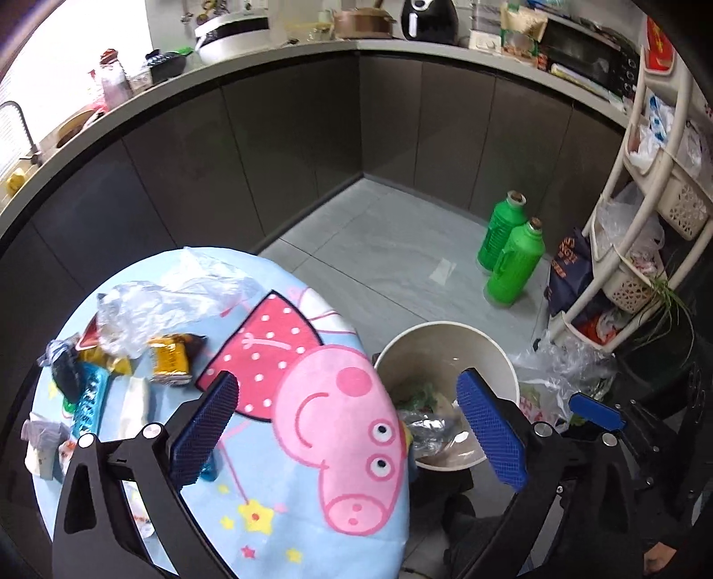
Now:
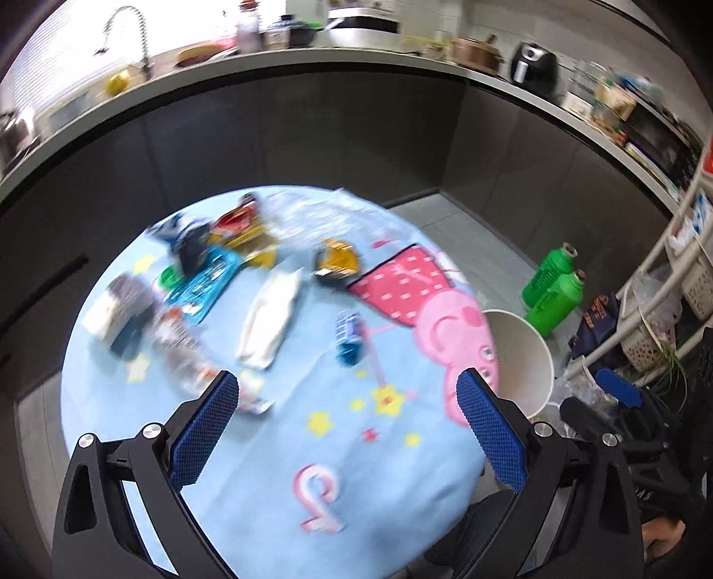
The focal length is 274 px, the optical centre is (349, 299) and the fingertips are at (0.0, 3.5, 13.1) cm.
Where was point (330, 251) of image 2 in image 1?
[157, 354]
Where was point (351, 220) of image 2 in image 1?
[169, 306]
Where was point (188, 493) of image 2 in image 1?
out of view
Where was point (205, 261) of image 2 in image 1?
[81, 383]
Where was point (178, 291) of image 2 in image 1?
[75, 416]
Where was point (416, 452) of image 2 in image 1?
[301, 568]
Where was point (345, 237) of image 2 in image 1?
[168, 329]
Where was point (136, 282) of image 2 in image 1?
[35, 425]
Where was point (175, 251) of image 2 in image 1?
[55, 383]
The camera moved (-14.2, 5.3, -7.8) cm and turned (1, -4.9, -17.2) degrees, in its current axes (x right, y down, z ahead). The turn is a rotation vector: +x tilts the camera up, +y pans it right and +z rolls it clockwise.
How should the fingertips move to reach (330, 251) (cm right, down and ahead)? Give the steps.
In image 1: (157, 354)
Lens distortion: too large to triangulate
Estimated depth ≈ 29.0 cm
Right of the camera = (x - centre x) * depth / focal length = (330 - 349) * 29.0 / 274 = -2.0 cm
Down from the camera = (y - centre y) * depth / focal length = (251 - 299) * 29.0 / 274 = -5.1 cm
From the fingertips = (right, down, depth) - fingertips = (-2.0, -5.1, 29.0) - (0.0, 3.5, 13.1) = (-2.0, -8.6, 15.9) cm
Would the fingertips close on that exact spot? no
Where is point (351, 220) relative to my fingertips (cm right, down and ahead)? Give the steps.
In image 1: (169, 306)
Lens distortion: too large to triangulate
Estimated depth ≈ 29.8 cm
Right of the camera ≈ 0.2 cm
Down from the camera ≈ -8.8 cm
From the fingertips = (right, down, depth) - fingertips = (0.2, -8.8, 29.8) - (0.0, 3.5, 13.1) = (0.2, -12.3, 16.7) cm
Would the fingertips close on that exact spot? no
